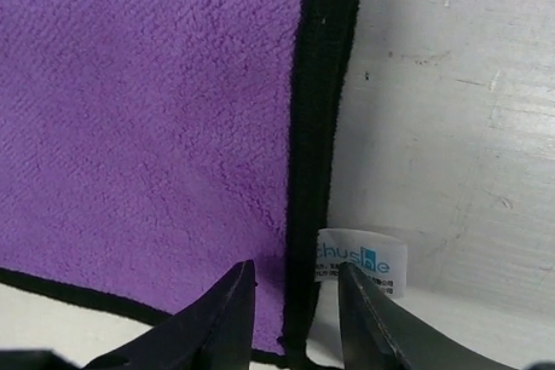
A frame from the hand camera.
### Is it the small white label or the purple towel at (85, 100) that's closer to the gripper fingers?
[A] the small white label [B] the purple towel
[A] the small white label

